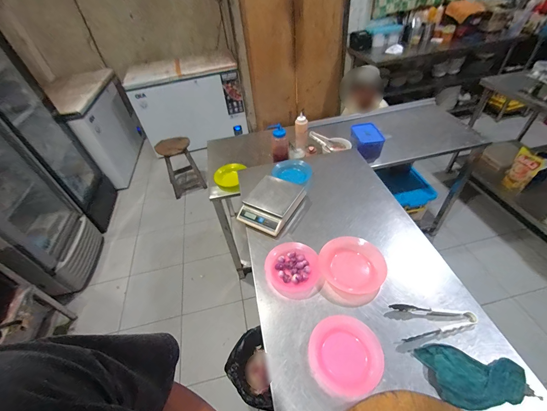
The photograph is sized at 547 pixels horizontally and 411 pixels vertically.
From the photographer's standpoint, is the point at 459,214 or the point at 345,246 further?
the point at 459,214

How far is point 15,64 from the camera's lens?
1613 mm

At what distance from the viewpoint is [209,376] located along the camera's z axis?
135.4cm

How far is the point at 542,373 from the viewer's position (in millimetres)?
1256

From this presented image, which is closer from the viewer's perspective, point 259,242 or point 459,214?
point 259,242

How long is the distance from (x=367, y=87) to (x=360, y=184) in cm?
112.7

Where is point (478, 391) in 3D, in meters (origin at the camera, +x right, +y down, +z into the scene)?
(0.434, 0.392, 0.550)

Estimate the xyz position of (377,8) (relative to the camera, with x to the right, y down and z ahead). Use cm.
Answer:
(89.2, -169.0, 222.7)

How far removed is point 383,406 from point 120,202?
7.765ft

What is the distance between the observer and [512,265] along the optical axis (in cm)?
163.4

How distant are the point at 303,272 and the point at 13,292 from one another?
145.7cm

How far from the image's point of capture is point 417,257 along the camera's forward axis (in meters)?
0.813

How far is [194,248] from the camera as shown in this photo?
6.301 ft

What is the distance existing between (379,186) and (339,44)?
1993mm

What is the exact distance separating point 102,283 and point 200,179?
3.712 feet

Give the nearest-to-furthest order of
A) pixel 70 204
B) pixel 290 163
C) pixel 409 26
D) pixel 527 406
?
1. pixel 527 406
2. pixel 290 163
3. pixel 70 204
4. pixel 409 26

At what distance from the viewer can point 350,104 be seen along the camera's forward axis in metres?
2.048

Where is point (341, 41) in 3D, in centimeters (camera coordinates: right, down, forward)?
(63.1, -152.0, 240.4)

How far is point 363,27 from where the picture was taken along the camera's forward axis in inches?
90.77

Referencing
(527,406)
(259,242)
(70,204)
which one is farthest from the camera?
(70,204)

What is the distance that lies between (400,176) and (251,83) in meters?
1.672

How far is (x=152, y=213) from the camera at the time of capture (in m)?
2.189
